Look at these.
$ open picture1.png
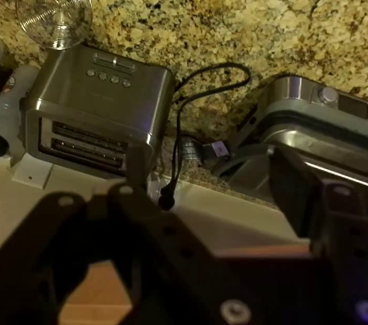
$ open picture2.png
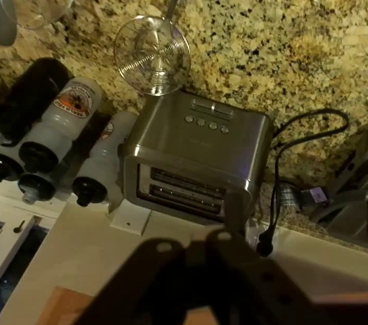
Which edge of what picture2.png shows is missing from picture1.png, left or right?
left
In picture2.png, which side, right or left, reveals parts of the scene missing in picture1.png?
left
